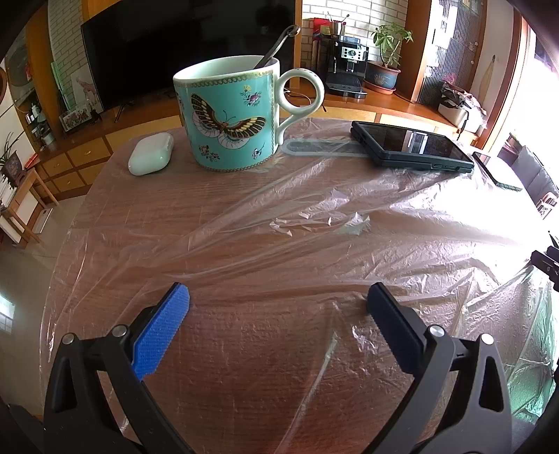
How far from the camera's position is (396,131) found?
19.1 cm

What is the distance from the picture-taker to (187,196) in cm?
15.0

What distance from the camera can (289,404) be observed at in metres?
0.076

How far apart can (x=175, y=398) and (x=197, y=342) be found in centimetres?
3.6

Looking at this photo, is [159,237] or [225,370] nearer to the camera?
[225,370]

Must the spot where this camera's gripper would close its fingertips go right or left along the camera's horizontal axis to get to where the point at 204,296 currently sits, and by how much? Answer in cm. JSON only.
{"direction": "left", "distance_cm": 4.0}

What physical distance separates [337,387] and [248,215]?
0.116 m

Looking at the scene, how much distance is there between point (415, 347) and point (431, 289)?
0.229 feet

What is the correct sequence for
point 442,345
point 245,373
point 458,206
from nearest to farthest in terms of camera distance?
1. point 442,345
2. point 245,373
3. point 458,206

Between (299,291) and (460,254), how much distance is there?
13.2 centimetres

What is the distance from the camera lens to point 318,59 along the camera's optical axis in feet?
3.503

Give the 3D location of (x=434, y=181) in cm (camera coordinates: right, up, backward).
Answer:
(15.2, 4.5, -16.5)

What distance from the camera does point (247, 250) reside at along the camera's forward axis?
0.125 meters

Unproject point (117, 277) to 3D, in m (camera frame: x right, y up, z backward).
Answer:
(-0.107, -0.033, -0.111)

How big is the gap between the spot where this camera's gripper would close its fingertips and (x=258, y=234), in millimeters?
32

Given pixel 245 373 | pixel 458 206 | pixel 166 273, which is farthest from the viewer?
pixel 458 206

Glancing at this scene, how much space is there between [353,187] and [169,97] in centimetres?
136.0

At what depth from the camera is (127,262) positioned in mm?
118

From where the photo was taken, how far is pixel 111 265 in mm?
115

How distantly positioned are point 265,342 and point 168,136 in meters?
0.198

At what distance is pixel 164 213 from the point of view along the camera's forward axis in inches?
5.56

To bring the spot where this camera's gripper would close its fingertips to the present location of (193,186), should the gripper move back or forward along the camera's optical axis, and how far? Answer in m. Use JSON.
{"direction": "forward", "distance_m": 0.026}

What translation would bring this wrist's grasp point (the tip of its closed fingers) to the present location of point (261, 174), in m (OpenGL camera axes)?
(-0.012, 0.076, -0.033)

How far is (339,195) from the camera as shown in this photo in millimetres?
152

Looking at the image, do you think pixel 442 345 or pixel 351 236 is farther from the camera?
pixel 351 236

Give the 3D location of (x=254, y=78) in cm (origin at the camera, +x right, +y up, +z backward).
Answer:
(-1.5, 9.4, -11.1)
